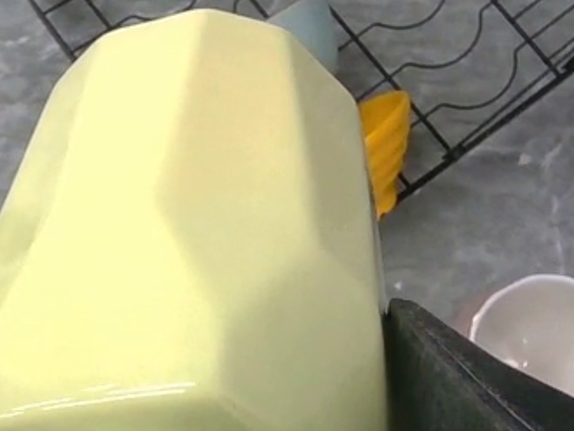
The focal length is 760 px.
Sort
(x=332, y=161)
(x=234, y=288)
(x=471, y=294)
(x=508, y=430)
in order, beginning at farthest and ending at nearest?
(x=471, y=294) > (x=332, y=161) > (x=234, y=288) > (x=508, y=430)

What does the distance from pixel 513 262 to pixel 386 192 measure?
131mm

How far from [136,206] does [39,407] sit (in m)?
0.035

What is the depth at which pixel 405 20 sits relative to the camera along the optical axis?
54.1 cm

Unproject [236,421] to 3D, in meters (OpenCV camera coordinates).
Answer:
(-0.007, 0.026, 0.096)

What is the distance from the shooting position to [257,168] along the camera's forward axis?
132mm

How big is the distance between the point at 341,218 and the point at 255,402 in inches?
1.76

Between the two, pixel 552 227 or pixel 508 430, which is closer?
pixel 508 430

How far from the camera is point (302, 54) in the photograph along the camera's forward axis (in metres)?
0.174

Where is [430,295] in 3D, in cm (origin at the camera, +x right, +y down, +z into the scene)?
(9.3, 5.3, 51.3)

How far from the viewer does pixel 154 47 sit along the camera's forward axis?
157 mm

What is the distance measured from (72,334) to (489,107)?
18.70 inches

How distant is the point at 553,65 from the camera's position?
0.534m

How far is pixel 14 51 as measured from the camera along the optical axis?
0.528m

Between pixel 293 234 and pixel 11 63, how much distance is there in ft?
1.525

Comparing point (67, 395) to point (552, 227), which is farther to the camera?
point (552, 227)

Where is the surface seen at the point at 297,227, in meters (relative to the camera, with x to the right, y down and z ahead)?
(0.001, 0.002, 0.124)

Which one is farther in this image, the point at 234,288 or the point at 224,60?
the point at 224,60

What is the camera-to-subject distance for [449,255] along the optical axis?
51.9 cm

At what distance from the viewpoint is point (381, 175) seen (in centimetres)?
42.0

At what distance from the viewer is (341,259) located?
0.413 feet

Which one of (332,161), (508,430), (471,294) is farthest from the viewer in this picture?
(471,294)
